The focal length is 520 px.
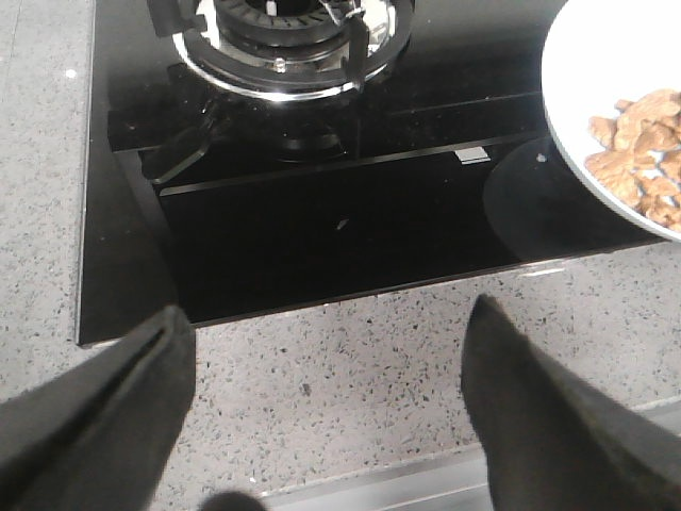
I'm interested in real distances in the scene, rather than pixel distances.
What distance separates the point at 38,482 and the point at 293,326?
0.700ft

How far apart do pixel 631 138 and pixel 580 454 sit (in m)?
0.278

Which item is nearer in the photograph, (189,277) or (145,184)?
(189,277)

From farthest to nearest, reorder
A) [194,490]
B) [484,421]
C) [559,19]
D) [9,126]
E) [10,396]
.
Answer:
[9,126], [559,19], [10,396], [194,490], [484,421]

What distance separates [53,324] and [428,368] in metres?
0.195

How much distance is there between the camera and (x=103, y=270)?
28.8 cm

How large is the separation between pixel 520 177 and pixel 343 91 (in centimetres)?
13.4

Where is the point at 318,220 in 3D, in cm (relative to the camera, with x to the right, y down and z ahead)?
(-1.3, -0.6, 31.0)

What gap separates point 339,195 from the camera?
0.321 meters

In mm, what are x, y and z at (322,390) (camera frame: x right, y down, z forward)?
(-9, 78, 257)

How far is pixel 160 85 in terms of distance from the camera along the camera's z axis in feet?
1.217

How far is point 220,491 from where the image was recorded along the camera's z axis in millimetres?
232

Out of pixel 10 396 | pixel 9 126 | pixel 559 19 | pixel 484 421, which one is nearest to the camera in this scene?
pixel 484 421

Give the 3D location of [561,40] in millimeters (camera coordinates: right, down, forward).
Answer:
(126, -109, 301)

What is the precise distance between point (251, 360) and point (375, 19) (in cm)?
28.1

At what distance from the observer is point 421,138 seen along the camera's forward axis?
0.349 meters

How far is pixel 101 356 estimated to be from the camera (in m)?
0.085

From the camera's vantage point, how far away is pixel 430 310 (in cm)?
28.2

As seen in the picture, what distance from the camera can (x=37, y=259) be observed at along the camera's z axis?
295 mm

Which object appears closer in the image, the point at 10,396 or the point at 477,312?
the point at 477,312

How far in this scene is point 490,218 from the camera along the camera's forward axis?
0.314m

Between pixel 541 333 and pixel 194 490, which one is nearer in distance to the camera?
pixel 194 490

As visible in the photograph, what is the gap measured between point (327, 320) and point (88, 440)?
208mm
